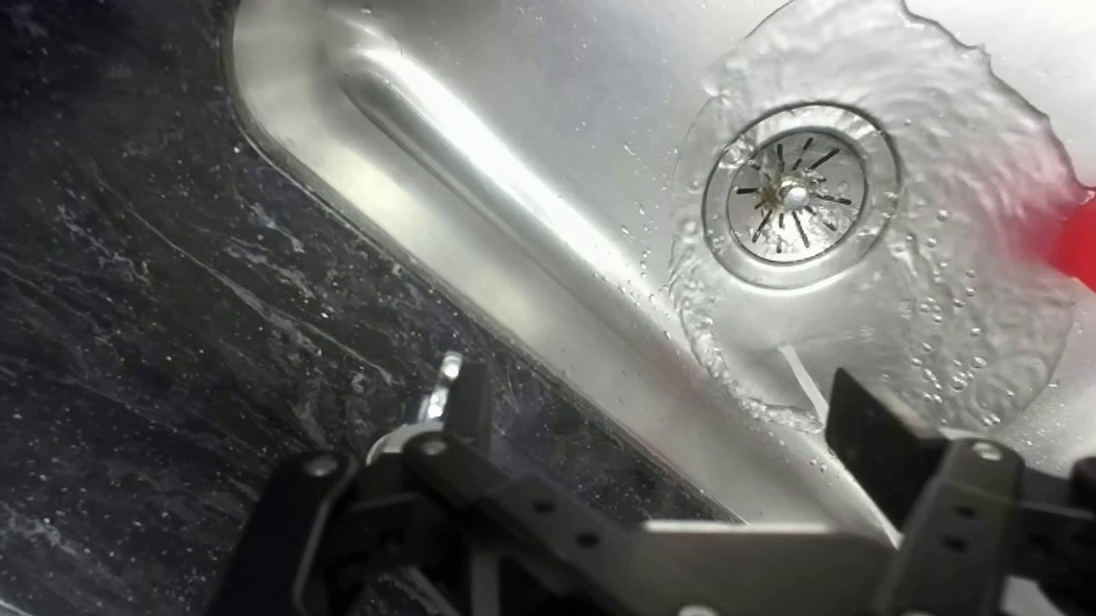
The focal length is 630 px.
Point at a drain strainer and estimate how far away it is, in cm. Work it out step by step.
Position in the image: (801, 193)
Opposite edges: (704, 214), (899, 178)
Span in pixels = sqrt((899 - 704)**2 + (214 - 178)**2) = 198 px
Actual span ~ 11.1 cm
Distance = focal length * actual span / span in pixels = 630 * 11.1 / 198 = 35.3 cm
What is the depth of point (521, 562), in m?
0.09
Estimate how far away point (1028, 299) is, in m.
0.39
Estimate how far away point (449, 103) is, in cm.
32.9
